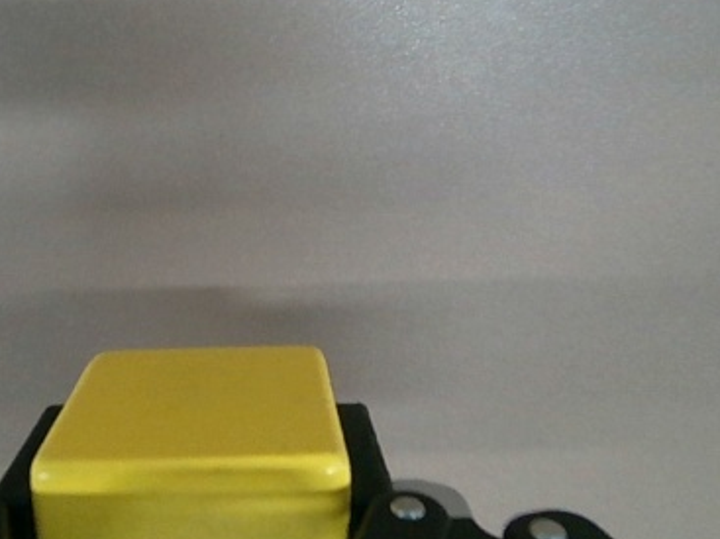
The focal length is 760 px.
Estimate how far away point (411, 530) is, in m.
0.109
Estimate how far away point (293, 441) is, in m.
0.124
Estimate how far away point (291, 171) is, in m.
0.196
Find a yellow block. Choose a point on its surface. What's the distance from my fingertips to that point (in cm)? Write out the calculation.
Where the fingertips would meet: pixel (206, 440), depth: about 16.4 cm
Yellow block: pixel (193, 473), depth: about 11.8 cm
Forward = object depth - fingertip depth = 11.8 - 16.4 = -4.6 cm
Right of the fingertips: about 0.1 cm
Down from the fingertips: about -1.1 cm
Distance = sqrt(forward^2 + right^2 + down^2) = sqrt((-4.6)^2 + 0.1^2 + (-1.1)^2) = 4.7 cm
